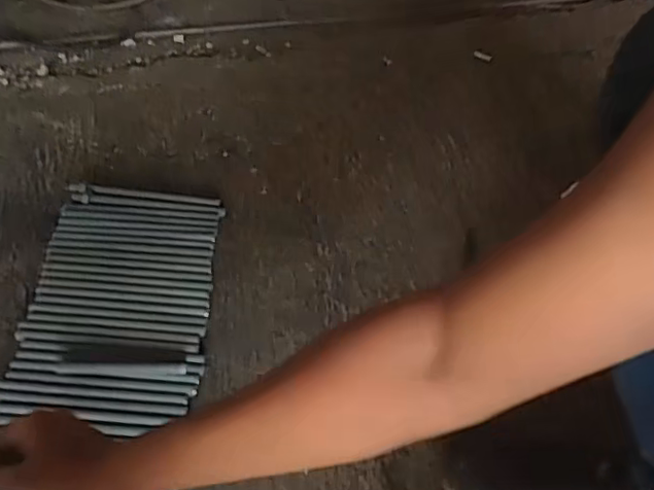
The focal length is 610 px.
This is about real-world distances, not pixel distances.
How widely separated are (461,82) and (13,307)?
2.458 ft

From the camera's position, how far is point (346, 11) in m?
1.174

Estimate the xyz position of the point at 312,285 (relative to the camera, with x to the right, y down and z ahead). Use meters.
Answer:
(-0.017, 0.049, 0.739)

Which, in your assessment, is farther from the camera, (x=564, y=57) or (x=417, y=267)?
(x=564, y=57)

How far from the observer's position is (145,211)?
0.795 m

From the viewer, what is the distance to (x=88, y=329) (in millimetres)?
680

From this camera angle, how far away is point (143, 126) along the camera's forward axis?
934 millimetres

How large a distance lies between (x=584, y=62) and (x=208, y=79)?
63.6cm

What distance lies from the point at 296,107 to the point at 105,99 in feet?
0.982

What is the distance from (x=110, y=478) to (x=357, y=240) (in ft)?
1.475

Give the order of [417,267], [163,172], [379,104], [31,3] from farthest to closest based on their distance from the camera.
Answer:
[31,3], [379,104], [163,172], [417,267]

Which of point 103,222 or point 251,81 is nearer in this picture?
point 103,222

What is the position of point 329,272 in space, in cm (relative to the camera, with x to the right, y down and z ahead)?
(0.3, 3.4, 75.1)

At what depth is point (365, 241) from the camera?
78.4cm

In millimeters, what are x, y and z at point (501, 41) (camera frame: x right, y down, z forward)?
(305, -357, 1070)

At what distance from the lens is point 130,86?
0.988 metres

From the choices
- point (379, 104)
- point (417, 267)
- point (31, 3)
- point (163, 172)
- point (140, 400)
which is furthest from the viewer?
point (31, 3)

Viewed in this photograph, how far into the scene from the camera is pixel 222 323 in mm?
699

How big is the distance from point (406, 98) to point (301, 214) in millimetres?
317

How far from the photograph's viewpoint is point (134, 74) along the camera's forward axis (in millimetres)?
1014

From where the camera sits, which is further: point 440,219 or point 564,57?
point 564,57

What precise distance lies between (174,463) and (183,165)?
1.754ft

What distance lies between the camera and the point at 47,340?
668mm
